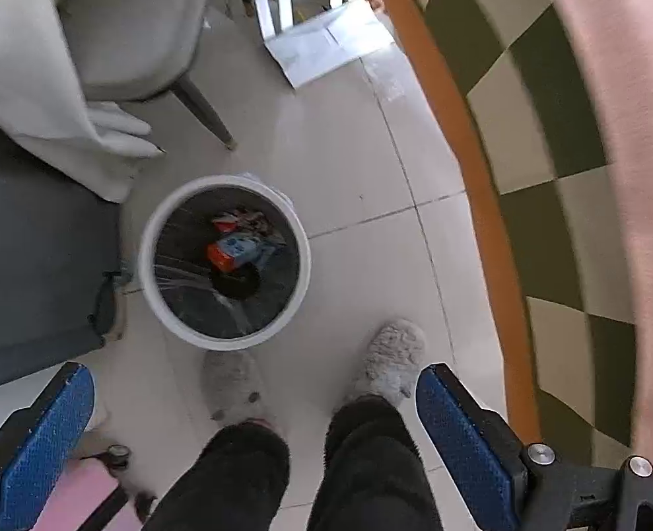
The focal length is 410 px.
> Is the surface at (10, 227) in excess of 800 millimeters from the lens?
No.
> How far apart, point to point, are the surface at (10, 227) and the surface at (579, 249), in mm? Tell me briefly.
Around 611 millimeters, point to point.
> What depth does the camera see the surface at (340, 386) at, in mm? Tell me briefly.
819 millimeters or so.
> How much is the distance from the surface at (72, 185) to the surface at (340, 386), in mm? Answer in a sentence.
They're about 645 millimeters apart.
